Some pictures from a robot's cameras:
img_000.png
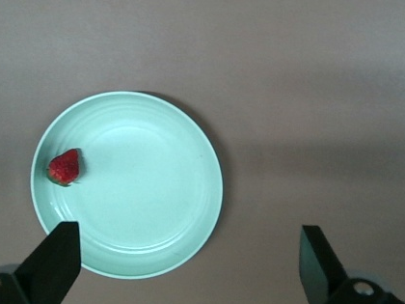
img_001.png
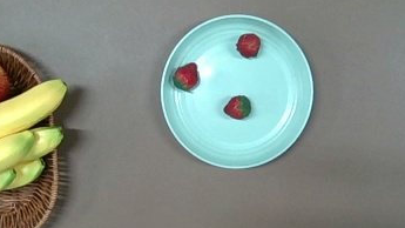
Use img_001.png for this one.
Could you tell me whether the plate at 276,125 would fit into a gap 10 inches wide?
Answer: Yes.
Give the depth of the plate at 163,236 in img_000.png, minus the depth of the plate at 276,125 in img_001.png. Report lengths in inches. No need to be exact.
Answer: -8 inches.
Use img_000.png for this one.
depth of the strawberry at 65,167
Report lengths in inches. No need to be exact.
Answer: Around 15 inches.
